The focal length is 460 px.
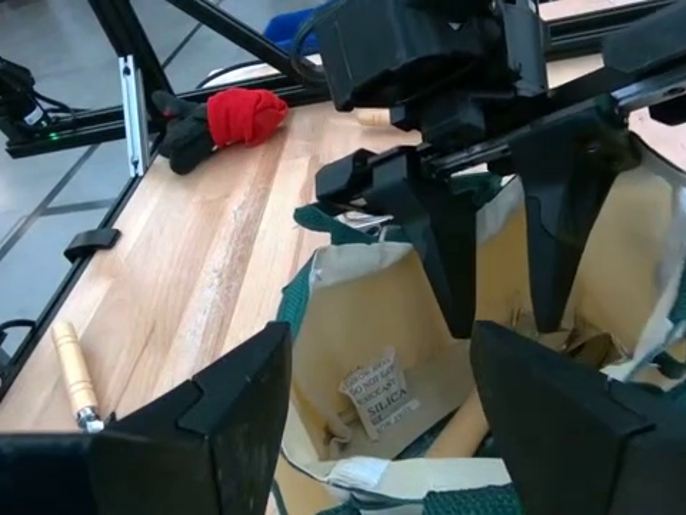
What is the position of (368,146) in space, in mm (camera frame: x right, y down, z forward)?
(27, -120, 502)

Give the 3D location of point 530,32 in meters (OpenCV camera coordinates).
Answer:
(0.080, -0.096, 0.197)

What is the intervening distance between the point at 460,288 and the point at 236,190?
0.345 meters

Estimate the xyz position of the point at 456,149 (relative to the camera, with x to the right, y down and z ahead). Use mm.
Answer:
(51, -48, 208)

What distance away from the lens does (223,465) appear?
0.202 ft

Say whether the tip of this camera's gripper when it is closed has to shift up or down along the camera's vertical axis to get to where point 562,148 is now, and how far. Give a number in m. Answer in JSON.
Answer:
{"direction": "up", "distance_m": 0.058}

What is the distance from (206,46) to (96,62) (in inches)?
31.09

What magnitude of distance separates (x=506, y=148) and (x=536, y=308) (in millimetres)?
69

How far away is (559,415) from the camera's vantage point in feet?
0.235

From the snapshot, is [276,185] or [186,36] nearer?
[276,185]

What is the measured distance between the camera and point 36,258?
200.9 centimetres

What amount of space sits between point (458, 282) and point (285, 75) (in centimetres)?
46.7

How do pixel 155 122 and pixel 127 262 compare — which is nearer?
pixel 127 262

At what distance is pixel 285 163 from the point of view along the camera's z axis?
0.517 metres

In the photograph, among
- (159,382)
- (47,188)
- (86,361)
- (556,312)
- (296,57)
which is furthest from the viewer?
(47,188)

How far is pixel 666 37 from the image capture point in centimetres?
14.1

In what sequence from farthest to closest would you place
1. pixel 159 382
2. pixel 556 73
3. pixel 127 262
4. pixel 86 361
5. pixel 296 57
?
1. pixel 296 57
2. pixel 556 73
3. pixel 127 262
4. pixel 86 361
5. pixel 159 382

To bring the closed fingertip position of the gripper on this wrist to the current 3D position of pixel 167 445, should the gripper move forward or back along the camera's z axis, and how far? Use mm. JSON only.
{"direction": "back", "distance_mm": 63}

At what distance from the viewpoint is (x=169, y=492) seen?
0.046 meters

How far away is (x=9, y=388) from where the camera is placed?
37.0 cm

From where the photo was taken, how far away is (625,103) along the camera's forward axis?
6.27 inches

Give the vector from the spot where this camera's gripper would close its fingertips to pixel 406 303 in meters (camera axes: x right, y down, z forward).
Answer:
(0.026, 0.007, 0.147)

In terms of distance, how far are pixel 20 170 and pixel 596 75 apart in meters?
3.318

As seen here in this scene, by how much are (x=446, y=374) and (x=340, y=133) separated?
33.5 centimetres

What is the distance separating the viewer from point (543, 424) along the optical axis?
2.99 inches

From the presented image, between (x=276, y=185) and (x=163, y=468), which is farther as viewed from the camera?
(x=276, y=185)

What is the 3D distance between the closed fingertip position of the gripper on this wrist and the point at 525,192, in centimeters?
10.4
